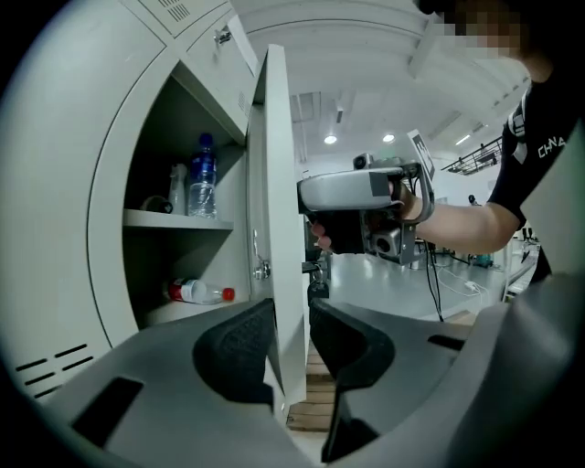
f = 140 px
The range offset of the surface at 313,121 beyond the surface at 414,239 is 430.6 cm.
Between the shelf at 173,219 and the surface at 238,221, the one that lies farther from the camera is the surface at 238,221.
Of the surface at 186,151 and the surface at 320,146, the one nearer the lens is the surface at 186,151.
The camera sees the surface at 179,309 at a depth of 25.7 cm.
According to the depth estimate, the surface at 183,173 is 33.6 cm from the camera.
